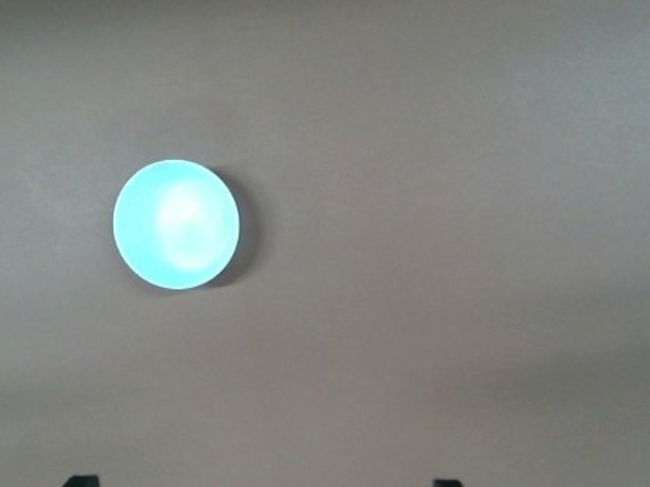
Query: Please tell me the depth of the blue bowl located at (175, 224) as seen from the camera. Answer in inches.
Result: 22.1
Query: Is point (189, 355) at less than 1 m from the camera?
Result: yes
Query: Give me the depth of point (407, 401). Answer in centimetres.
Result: 56.6
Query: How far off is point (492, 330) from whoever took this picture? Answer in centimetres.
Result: 56.0
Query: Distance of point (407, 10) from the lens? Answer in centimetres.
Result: 55.2
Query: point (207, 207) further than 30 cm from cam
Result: yes
